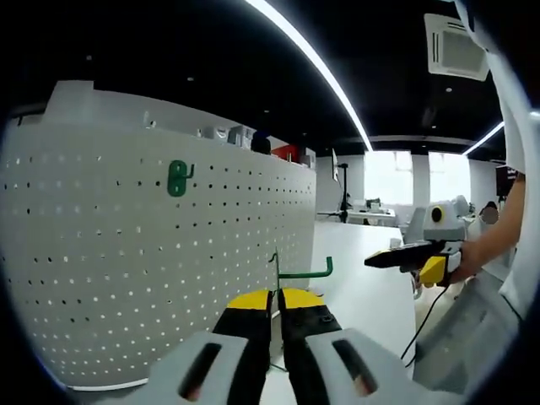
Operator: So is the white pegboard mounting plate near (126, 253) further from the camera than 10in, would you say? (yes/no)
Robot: no
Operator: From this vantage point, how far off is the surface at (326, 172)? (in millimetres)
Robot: Depth: 5428mm.
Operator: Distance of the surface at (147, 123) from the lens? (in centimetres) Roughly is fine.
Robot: Roughly 160cm from the viewpoint.
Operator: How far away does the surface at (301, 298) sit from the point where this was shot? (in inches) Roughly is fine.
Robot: Roughly 3in.
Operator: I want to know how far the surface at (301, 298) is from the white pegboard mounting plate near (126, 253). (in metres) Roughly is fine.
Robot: It comes to 0.19m.
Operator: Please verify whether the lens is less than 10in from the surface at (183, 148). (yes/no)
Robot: yes
